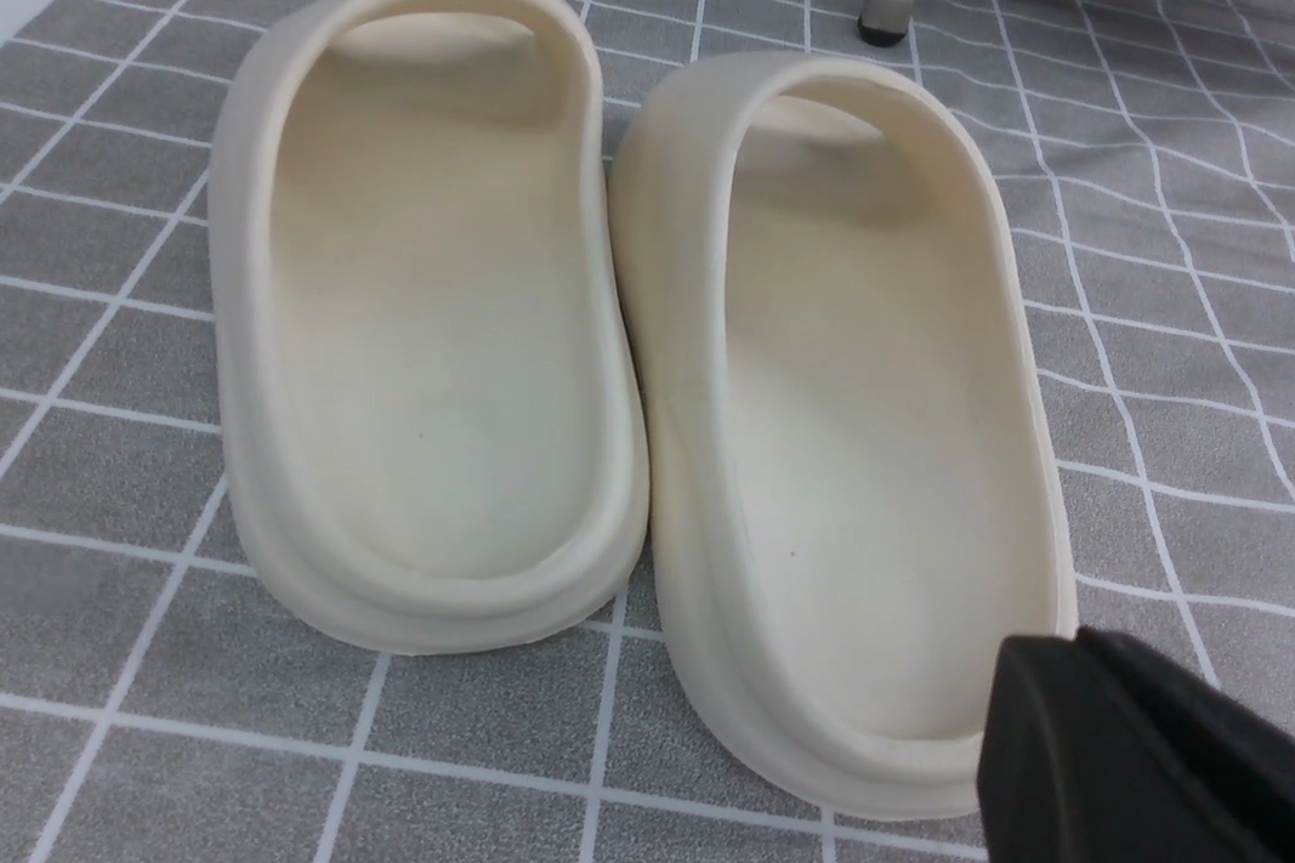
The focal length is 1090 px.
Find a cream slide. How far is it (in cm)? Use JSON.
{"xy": [864, 438], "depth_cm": 27.7}
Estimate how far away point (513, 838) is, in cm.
21.0
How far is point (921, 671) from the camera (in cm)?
23.0
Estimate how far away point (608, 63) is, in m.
0.429
